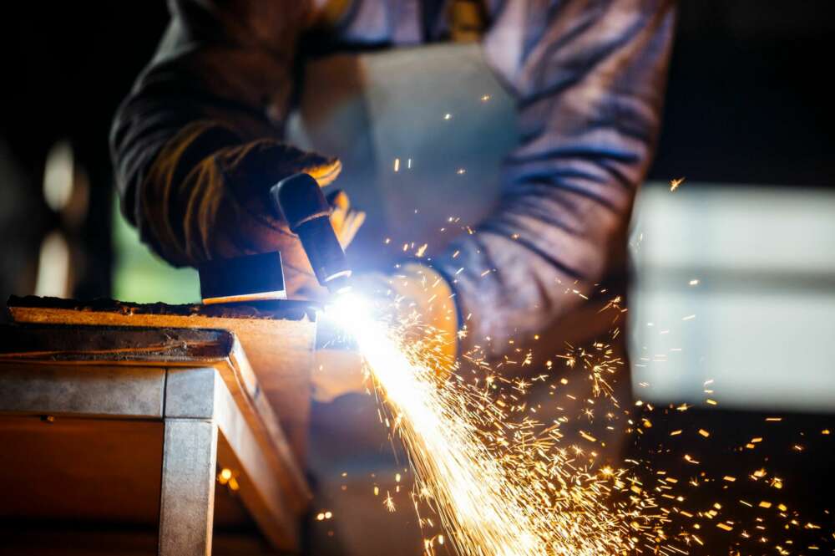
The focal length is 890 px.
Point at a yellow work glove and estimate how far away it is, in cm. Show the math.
Location: (231, 201)
Edges: (141, 189), (363, 217)
Size in pixels = √((363 − 141)² + (217 − 189)²) = 224 px
Real size ≈ 24.6 cm
Depth = focal length × real size / size in pixels = 890 × 24.6 / 224 = 97.7 cm
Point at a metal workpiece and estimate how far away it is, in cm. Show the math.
Location: (242, 278)
Edges: (200, 283), (283, 274)
Size in pixels = √((283 − 200)² + (283 − 274)²) = 83 px
Real size ≈ 8.1 cm
Depth = focal length × real size / size in pixels = 890 × 8.1 / 83 = 86.9 cm
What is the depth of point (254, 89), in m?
1.316
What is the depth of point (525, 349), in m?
1.205
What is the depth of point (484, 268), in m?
1.156
